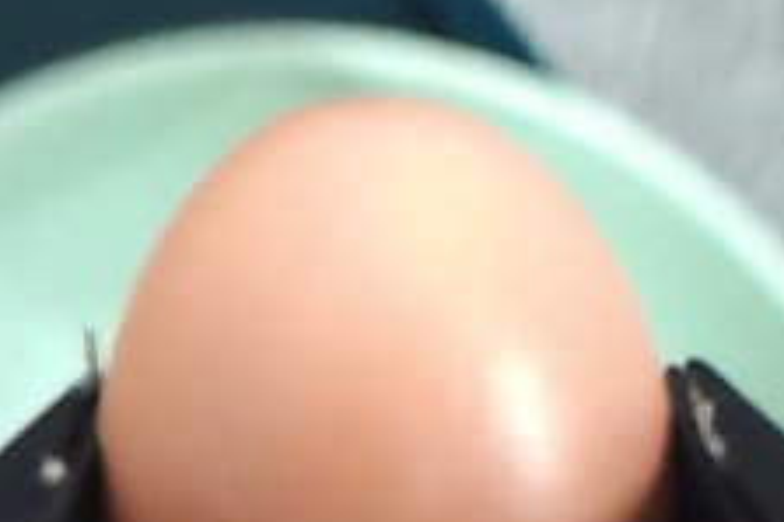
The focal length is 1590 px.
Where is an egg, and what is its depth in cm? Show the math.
Position in the image: (386, 411)
Endpoints: (106, 490), (670, 490)
Span in pixels = 670 − 106 = 564 px
Physical span ≈ 3.8 cm
Distance = focal length × physical span / span in pixels = 1590 × 3.8 / 564 = 10.7 cm
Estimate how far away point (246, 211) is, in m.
0.109
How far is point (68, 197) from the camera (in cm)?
18.9
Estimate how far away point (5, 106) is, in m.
0.178
